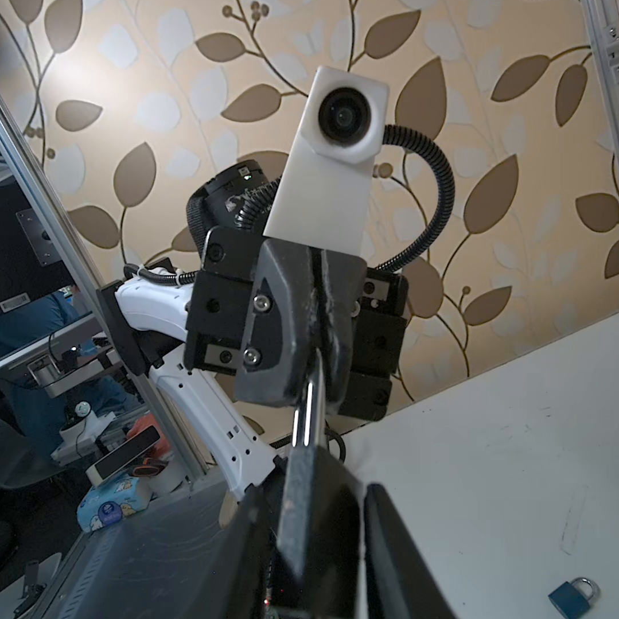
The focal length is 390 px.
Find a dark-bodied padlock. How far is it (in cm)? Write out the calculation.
Location: (568, 597)
Endpoints: (559, 610), (593, 581)
Apparent size = √((593 - 559)² + (610 - 581)²) = 45 px
Physical size ≈ 4.5 cm
Depth = focal length · physical size / apparent size = 390 · 4.5 / 45 = 39.0 cm
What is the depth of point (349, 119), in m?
0.16
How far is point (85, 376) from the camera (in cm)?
84.7
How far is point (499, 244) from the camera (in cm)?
76.7
